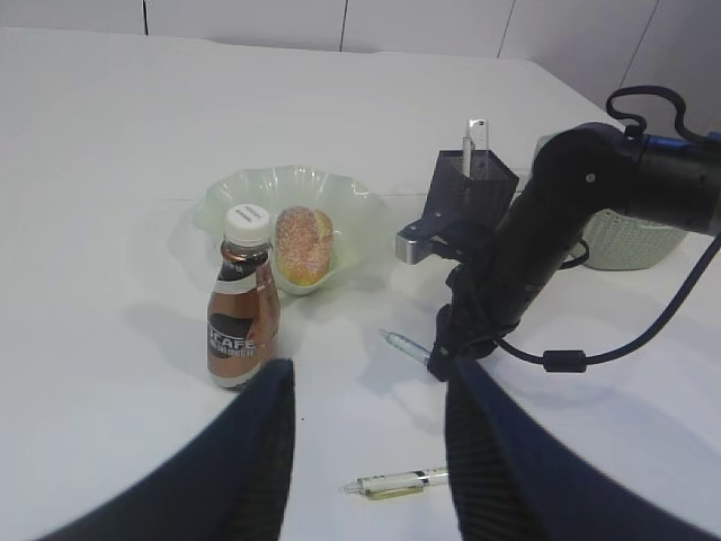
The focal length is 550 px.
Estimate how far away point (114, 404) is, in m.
0.447
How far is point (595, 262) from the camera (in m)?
0.692
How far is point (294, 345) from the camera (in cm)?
52.4
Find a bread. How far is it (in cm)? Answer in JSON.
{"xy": [304, 230], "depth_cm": 56.8}
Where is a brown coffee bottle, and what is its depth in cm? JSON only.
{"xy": [243, 307], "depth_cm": 41.8}
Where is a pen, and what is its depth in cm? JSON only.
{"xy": [394, 338], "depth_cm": 54.8}
